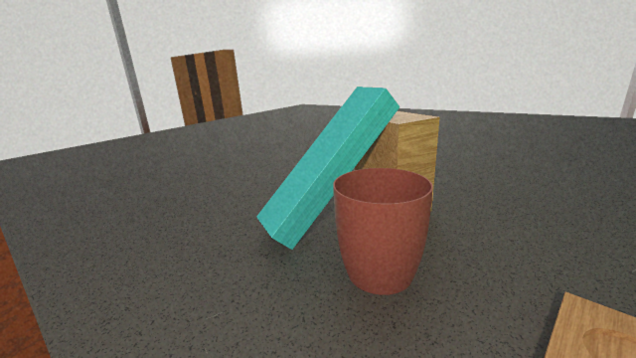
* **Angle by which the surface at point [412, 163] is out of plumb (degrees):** 0°
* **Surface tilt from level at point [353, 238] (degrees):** 87°
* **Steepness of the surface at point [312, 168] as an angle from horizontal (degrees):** 43°
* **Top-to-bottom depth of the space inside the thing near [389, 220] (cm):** 7.7 cm
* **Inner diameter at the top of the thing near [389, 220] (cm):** 7.0 cm
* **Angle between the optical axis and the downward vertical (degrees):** 69°
